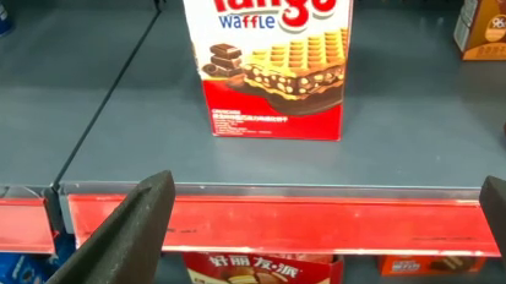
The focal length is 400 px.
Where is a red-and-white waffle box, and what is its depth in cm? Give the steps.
Position in the image: (302, 277)
Edges: (190, 275), (340, 278)
Apparent size = sqrt((340 - 190)**2 + (278 - 275)**2) = 150 px
Physical size ~ 26.5 cm
Depth = focal length * physical size / apparent size = 400 * 26.5 / 150 = 70.7 cm
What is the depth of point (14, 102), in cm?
35.7
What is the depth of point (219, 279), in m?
0.696
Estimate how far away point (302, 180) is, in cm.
30.0
